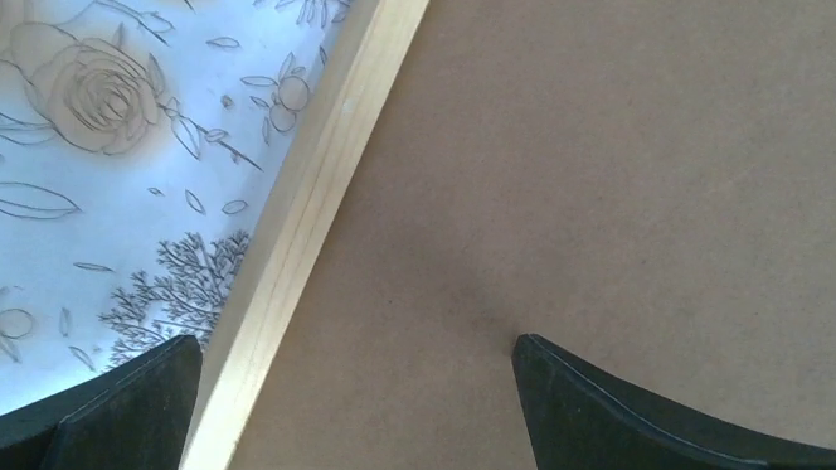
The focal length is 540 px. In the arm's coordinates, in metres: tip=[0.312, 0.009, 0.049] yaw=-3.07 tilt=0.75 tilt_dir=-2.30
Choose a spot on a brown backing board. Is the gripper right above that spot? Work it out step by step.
Brown backing board: pixel (622, 194)
Going straight down, the gripper lands at: (327, 316)
Offset right in the image: about 0.077 m
Offset up in the image: about 0.036 m
Image right, in the arm's axes = (cos(yaw), sin(yaw)) = (cos(-3.07), sin(-3.07)) = (-0.997, -0.072)
Image up, in the arm's axes = (-sin(yaw), cos(yaw)) = (0.072, -0.997)
Move = offset right * image right + offset up * image up = 0.077 * (-0.997, -0.072) + 0.036 * (0.072, -0.997) = (-0.074, -0.041) m
Target = tip + move = (0.312, 0.009) + (-0.074, -0.041) = (0.238, -0.032) m
Distance to move = sqrt((-0.074)^2 + (-0.041)^2) = 0.085 m
Lined up (within 0.02 m)? 0.085 >= 0.02, so no
